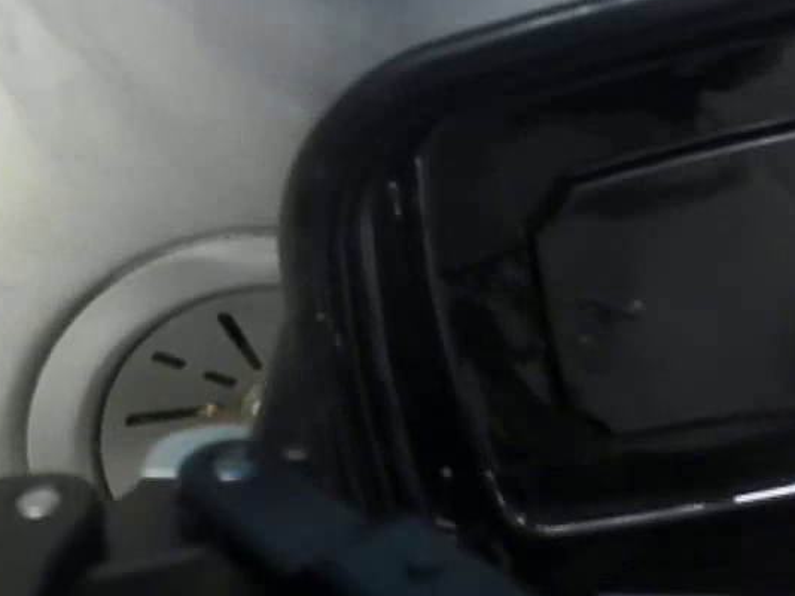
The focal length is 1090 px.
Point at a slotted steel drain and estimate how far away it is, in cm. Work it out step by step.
Location: (151, 377)
Endpoints: (114, 281), (189, 430)
Size in the image = √((189 − 114)² + (430 − 281)²) = 167 px
Real size ≈ 3.7 cm
Depth = focal length × real size ÷ size in the image = 1090 × 3.7 ÷ 167 = 24.1 cm
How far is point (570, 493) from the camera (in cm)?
24.0
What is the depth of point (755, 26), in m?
0.168
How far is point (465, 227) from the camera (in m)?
0.217
